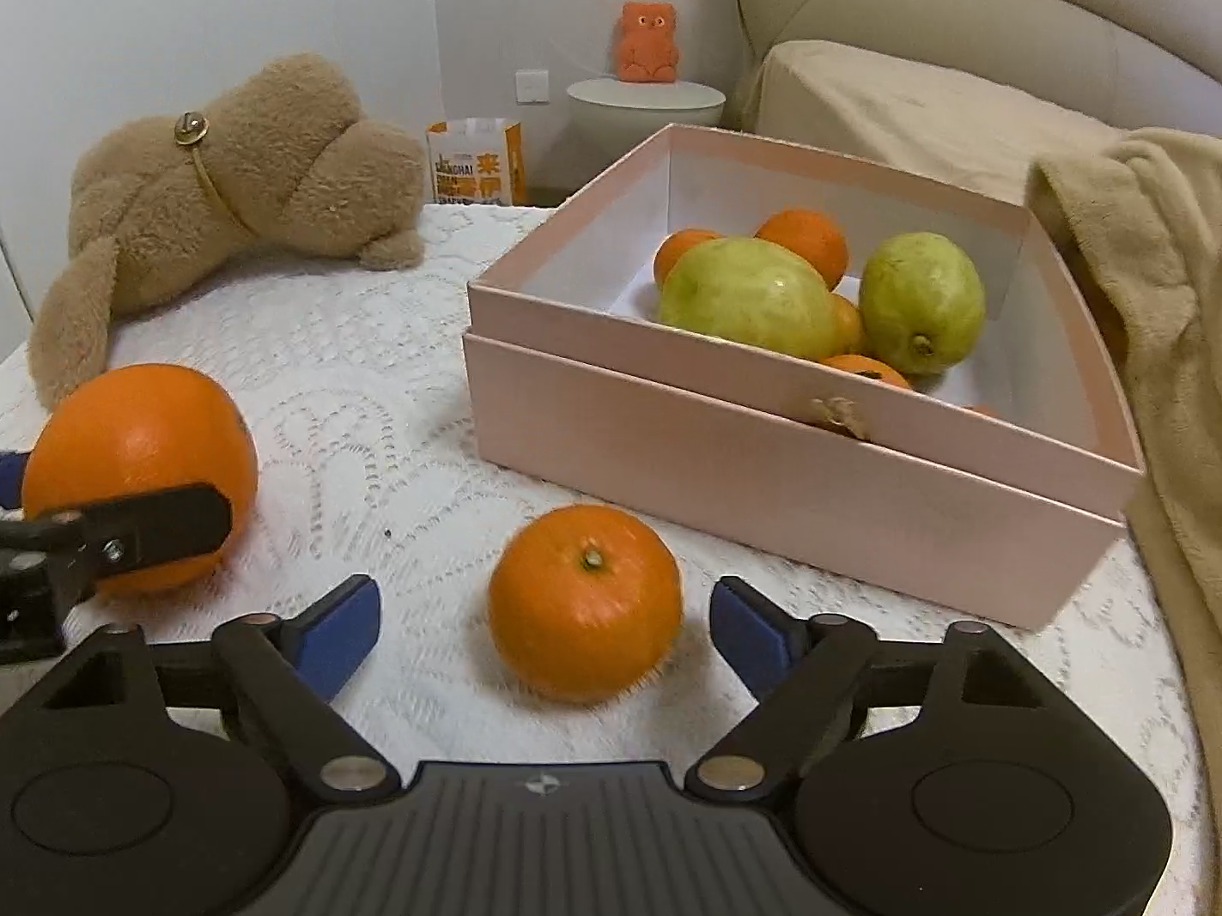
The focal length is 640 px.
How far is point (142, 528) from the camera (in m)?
0.126
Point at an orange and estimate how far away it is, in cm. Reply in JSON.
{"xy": [585, 597], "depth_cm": 13.7}
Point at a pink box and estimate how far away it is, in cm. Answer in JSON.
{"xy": [981, 515], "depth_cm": 13.9}
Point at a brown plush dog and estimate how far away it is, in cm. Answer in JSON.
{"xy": [284, 162], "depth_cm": 28.0}
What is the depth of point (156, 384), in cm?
15.6
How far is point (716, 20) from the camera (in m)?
1.241
